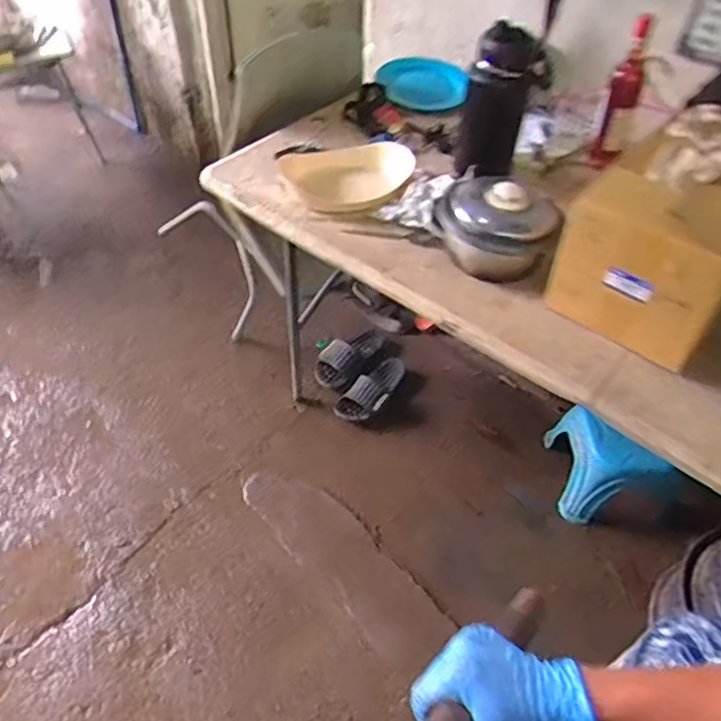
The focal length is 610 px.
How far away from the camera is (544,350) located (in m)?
0.979

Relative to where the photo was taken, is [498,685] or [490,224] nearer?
[498,685]

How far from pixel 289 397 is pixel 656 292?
1.128 meters

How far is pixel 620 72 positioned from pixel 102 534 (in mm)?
1539

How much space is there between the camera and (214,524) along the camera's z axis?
150.0 cm

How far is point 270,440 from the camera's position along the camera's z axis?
1.711m

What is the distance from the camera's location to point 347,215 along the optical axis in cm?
121.7

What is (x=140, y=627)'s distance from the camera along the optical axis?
1347 millimetres

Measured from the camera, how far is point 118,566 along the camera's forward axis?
1431mm

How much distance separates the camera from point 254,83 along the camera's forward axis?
4.275 feet

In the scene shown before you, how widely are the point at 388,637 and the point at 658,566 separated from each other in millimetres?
657

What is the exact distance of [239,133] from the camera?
4.463ft

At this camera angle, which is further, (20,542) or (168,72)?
(168,72)

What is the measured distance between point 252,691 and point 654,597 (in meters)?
0.940

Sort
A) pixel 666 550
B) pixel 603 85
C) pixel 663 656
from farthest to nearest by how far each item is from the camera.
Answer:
pixel 666 550, pixel 603 85, pixel 663 656

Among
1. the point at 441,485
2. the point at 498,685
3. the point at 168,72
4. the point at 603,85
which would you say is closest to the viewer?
the point at 498,685

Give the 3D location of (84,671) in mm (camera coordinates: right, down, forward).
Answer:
(-587, 662, 1288)

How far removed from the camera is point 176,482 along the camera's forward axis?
1.577 meters

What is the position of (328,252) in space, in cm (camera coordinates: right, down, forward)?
(-5.9, -20.0, 111.6)

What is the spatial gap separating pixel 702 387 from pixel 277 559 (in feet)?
3.259

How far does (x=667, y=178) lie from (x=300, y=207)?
0.661 m

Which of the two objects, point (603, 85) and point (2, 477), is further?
point (2, 477)

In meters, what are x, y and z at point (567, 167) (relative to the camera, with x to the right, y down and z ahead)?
(0.480, -0.446, 1.400)
